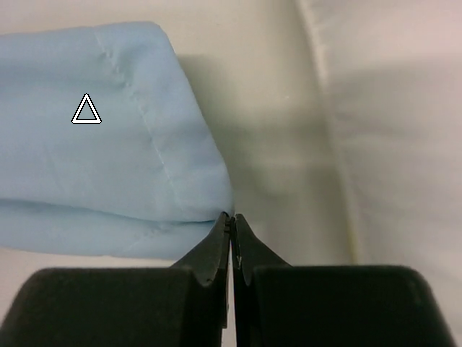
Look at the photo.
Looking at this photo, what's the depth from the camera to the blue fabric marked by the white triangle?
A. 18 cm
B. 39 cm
A
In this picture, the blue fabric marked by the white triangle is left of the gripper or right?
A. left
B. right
A
